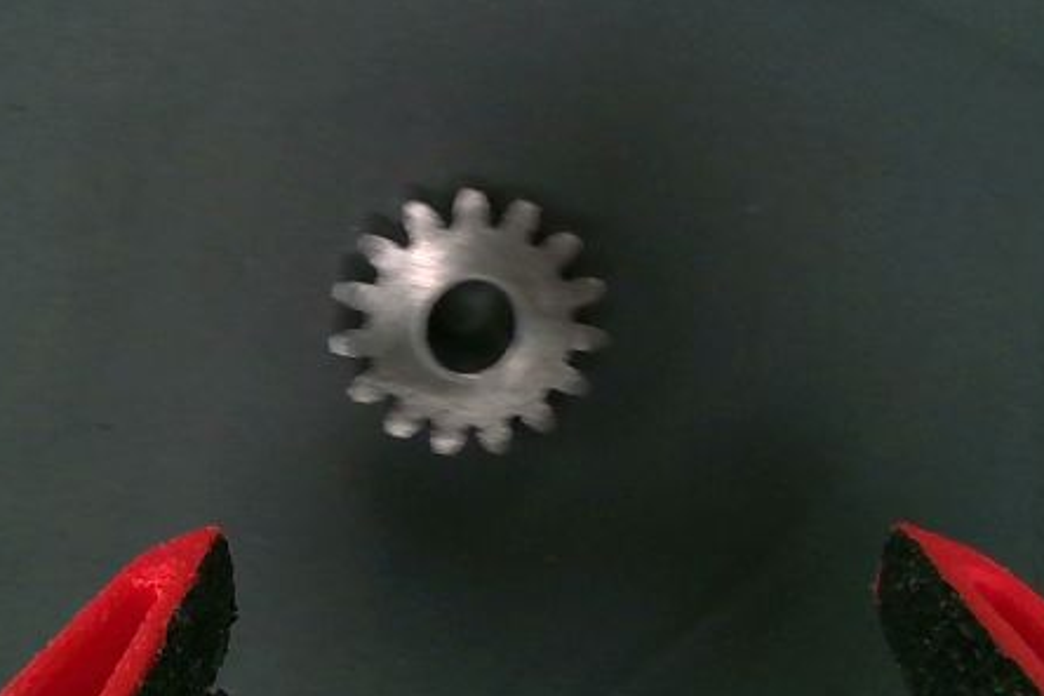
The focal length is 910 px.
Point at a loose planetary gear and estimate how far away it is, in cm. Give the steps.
Position in the image: (471, 325)
Edge pixels: (382, 235), (552, 405)
Apparent span = √((552 − 382)² + (405 − 235)²) = 240 px
Real span ≈ 4.4 cm
Depth = focal length × real span / apparent span = 910 × 4.4 / 240 = 16.7 cm
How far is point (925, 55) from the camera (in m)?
0.162
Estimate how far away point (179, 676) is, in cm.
7.9
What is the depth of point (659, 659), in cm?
18.5
